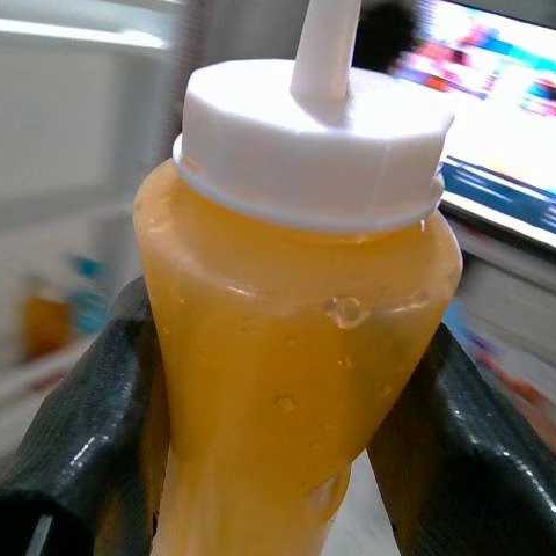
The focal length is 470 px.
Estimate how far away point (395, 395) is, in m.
0.067
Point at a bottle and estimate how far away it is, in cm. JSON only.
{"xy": [299, 248], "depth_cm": 5.7}
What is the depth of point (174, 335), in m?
0.063
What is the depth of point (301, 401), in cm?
6.2
